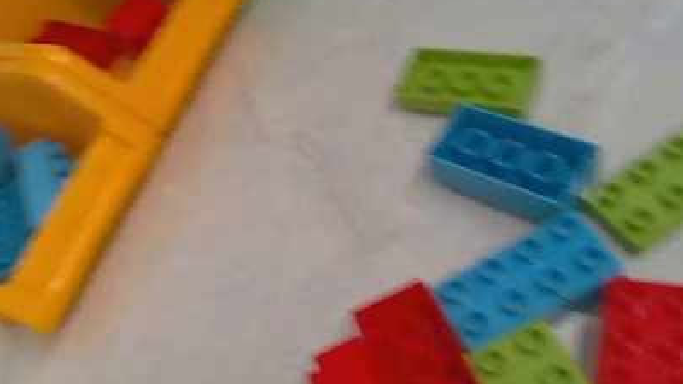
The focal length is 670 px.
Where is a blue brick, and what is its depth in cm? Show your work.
Position in the image: (511, 164)
Edges: (437, 139), (581, 188)
Span in pixels = sqrt((581 - 437)**2 + (188 - 139)**2) = 152 px
Actual span ~ 6.5 cm
Depth = focal length * actual span / span in pixels = 670 * 6.5 / 152 = 28.7 cm
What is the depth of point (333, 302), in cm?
29.9
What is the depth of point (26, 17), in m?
0.461
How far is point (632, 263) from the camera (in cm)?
25.8
